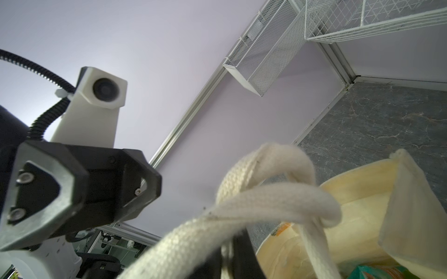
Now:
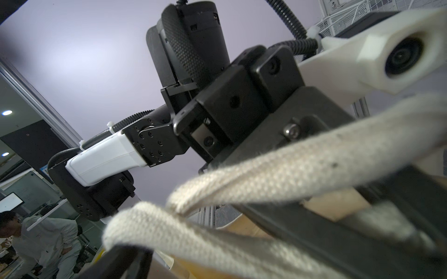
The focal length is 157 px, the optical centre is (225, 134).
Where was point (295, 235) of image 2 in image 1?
moved
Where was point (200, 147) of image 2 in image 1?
moved
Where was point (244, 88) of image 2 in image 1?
moved
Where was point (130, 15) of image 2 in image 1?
[63, 64]
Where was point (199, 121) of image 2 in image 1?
moved
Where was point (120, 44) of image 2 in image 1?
hidden
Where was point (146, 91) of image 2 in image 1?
[115, 135]
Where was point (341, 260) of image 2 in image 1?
moved
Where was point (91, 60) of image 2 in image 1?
hidden
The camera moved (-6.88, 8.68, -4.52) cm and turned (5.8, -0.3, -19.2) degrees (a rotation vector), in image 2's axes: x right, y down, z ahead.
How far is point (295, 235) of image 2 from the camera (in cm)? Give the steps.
Match in image 1: it moved, so can't triangulate
Estimated depth ≈ 5.0 cm
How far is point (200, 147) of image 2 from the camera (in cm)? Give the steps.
Match in image 1: it moved, so can't triangulate
Estimated depth ≈ 8.9 cm
